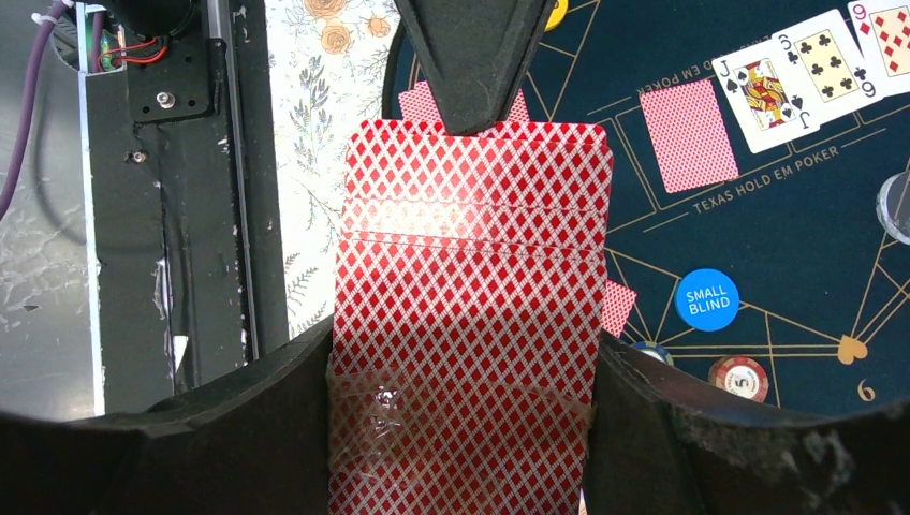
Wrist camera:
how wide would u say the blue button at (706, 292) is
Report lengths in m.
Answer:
0.051 metres
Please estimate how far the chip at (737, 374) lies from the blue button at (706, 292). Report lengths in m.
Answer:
0.067 metres
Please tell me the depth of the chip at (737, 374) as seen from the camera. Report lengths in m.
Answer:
0.356 metres
